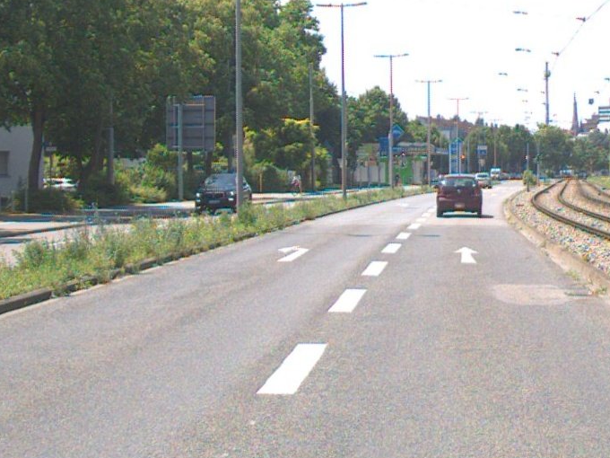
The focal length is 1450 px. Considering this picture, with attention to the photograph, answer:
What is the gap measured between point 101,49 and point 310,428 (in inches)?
2249

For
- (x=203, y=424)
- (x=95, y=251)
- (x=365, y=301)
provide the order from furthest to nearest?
(x=95, y=251) > (x=365, y=301) > (x=203, y=424)

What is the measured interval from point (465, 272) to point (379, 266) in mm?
2083

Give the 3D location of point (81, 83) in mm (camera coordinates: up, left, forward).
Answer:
(5790, 9230, 61468)

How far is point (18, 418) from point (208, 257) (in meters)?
17.4

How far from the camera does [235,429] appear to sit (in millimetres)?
8806

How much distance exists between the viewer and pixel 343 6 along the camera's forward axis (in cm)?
6547

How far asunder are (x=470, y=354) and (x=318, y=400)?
108 inches

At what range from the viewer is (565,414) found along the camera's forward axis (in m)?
9.20

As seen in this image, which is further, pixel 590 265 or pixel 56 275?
pixel 590 265

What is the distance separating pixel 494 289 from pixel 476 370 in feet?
27.1

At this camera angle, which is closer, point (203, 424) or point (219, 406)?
point (203, 424)

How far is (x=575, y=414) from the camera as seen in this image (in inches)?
363

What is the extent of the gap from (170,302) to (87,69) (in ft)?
149

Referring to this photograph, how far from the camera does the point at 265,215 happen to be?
4042 cm

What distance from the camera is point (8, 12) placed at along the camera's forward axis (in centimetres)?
5453

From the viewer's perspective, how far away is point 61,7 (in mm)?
55762

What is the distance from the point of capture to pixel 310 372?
1135 centimetres

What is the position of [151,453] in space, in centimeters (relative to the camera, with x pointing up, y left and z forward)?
(-116, 82, 808)

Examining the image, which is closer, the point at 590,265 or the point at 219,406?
the point at 219,406

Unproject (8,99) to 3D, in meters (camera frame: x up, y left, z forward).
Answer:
(5.46, 12.90, 65.18)

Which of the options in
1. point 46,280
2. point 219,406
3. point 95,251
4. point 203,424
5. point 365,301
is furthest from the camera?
point 95,251

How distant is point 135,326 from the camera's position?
1501 cm
